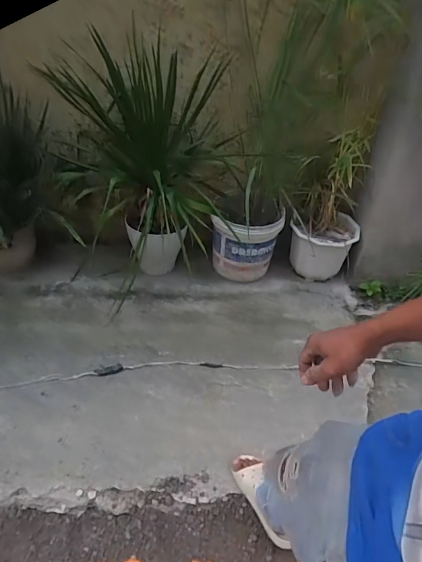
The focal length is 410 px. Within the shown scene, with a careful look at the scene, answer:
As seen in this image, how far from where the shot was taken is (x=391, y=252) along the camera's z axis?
1840mm

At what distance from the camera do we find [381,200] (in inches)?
66.04

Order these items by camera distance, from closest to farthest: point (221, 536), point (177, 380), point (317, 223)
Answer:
point (221, 536), point (177, 380), point (317, 223)

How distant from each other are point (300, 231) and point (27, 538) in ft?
4.570

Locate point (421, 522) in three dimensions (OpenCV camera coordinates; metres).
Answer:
(0.149, 0.171, 0.287)

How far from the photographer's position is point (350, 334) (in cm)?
53.5

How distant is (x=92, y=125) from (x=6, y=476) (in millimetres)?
1295

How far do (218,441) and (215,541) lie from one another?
0.864 feet

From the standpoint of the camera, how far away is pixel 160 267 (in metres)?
1.804

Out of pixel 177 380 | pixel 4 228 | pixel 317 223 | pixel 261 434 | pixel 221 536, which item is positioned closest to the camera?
pixel 221 536

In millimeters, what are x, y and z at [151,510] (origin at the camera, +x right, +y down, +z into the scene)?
(-166, 637, 1127)

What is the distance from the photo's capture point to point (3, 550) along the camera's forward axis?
40.29 inches

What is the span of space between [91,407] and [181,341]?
1.341 ft

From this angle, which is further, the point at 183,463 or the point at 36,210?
the point at 36,210

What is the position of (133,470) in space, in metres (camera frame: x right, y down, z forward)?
(-0.225, 0.551, 1.184)

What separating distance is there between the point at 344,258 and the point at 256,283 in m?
0.388

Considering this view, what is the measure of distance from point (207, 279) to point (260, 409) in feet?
2.235

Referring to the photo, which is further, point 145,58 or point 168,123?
point 168,123

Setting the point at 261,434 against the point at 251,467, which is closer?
the point at 251,467

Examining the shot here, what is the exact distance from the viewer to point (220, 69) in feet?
5.217

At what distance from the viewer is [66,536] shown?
42.68 inches

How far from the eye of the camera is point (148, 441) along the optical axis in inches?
49.13

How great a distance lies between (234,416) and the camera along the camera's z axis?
4.385 feet
